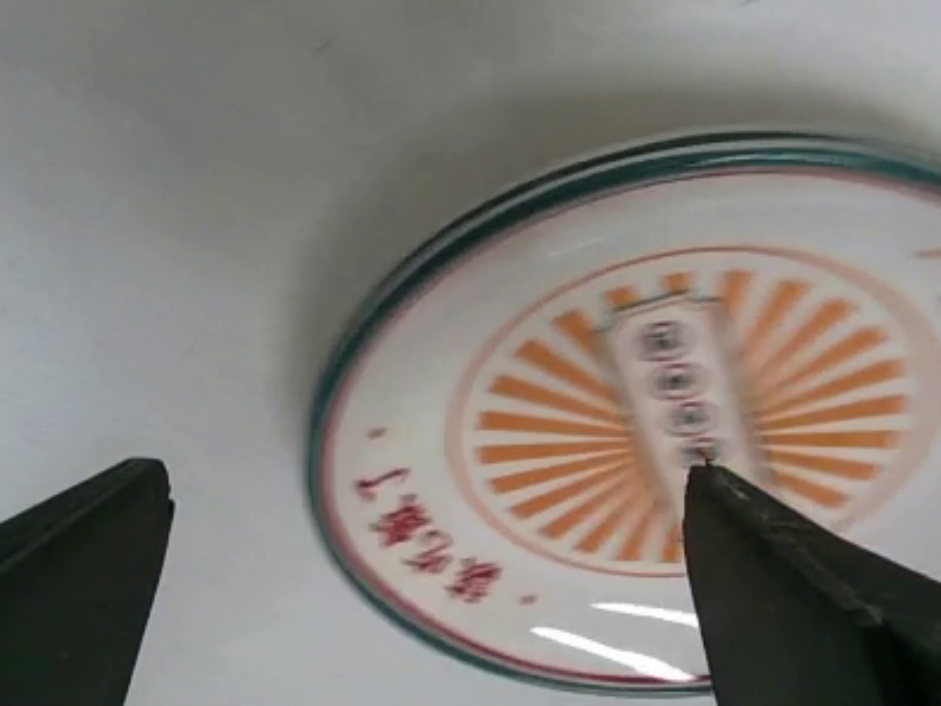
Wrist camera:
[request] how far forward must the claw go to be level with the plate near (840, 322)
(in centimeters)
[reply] 8.3 cm
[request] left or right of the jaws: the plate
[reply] right
